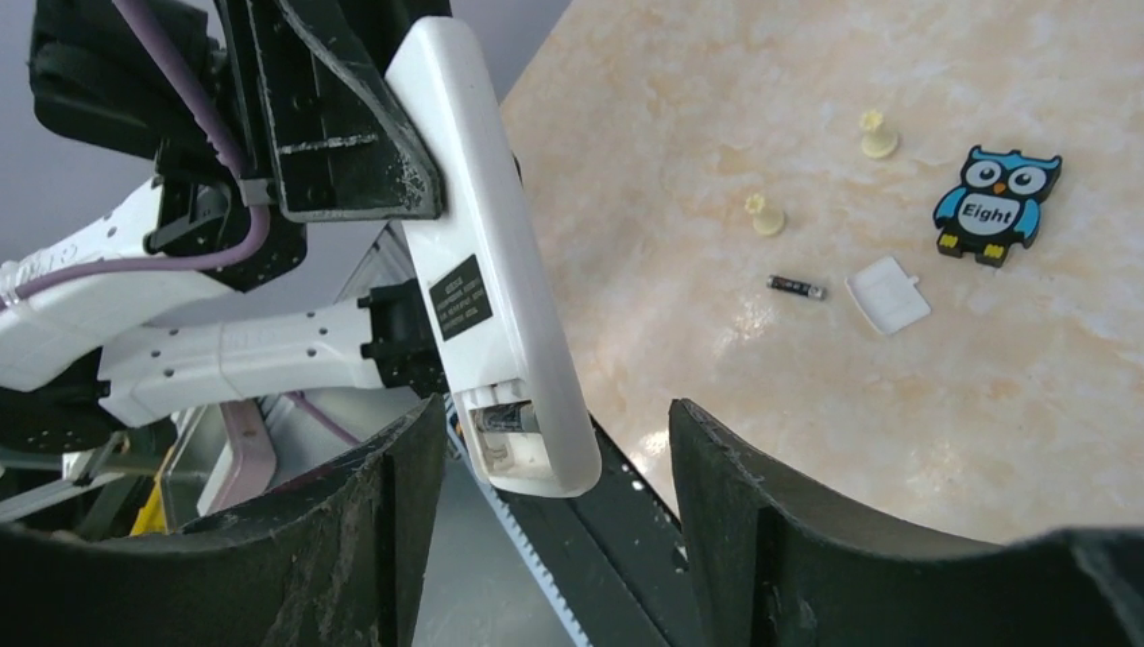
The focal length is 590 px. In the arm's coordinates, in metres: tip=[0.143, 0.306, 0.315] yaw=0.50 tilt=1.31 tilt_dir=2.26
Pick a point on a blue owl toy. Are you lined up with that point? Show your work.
Blue owl toy: pixel (986, 214)
Where the gripper would land if lowered straight down: (556, 407)
Error right in the picture ≈ 0.121 m
Error up in the picture ≈ 0.159 m
Picture right, in the arm's axes = (cos(yaw), sin(yaw)) = (cos(0.50), sin(0.50)) = (0.878, 0.479)
Picture up, in the arm's axes = (-sin(yaw), cos(yaw)) = (-0.479, 0.878)
Move = error right * picture right + error up * picture up = 0.121 * (0.878, 0.479) + 0.159 * (-0.479, 0.878) = (0.030, 0.198) m
Goal = tip + move = (0.143, 0.306) + (0.030, 0.198) = (0.173, 0.504) m
Length of the move = sqrt(0.030^2 + 0.198^2) = 0.200 m
Lined up (within 0.02 m)? 0.200 >= 0.02, so no
